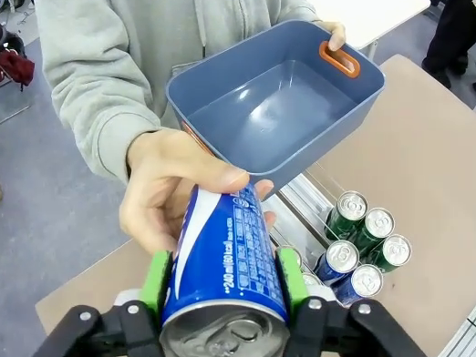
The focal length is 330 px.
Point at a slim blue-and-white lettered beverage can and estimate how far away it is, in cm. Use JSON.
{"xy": [225, 311], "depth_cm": 9.8}
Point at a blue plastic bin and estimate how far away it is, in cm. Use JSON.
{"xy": [270, 102], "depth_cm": 51.2}
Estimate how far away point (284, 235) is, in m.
0.63
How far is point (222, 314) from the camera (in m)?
0.10
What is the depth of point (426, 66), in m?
1.90
